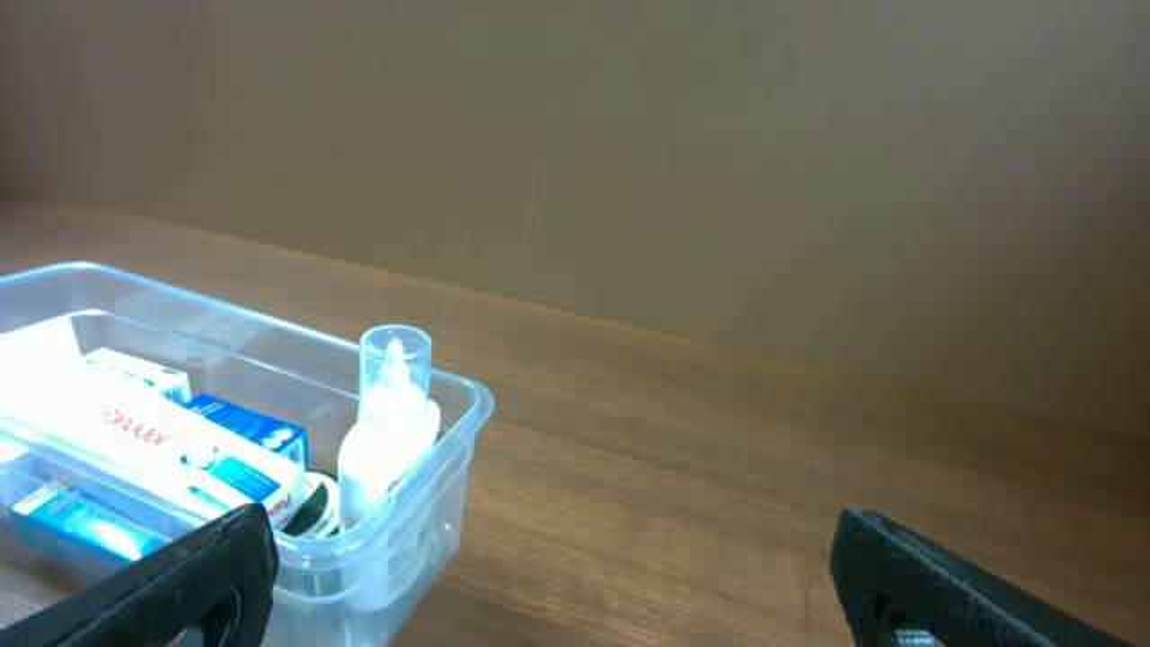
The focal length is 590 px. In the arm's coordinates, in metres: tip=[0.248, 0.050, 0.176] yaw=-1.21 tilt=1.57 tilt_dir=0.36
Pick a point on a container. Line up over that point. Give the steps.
Container: at (277, 367)
Going straight down, the gripper lands: below the image
Offset right in the image ~ -0.166 m
Offset up in the image ~ 0.237 m
Image right, in the arm's axes = (cos(yaw), sin(yaw)) = (cos(-1.21), sin(-1.21)) = (0.353, -0.936)
Image up, in the arm's axes = (-sin(yaw), cos(yaw)) = (0.936, 0.353)
Move = offset right * image right + offset up * image up = -0.166 * (0.353, -0.936) + 0.237 * (0.936, 0.353) = (0.163, 0.239) m
Target = tip + move = (0.248, 0.050) + (0.163, 0.239) = (0.411, 0.289) m
Distance to move = sqrt(0.163**2 + 0.239**2) = 0.289 m
Lined up before the move (within 0.02 m)? 0.289 >= 0.02, so no
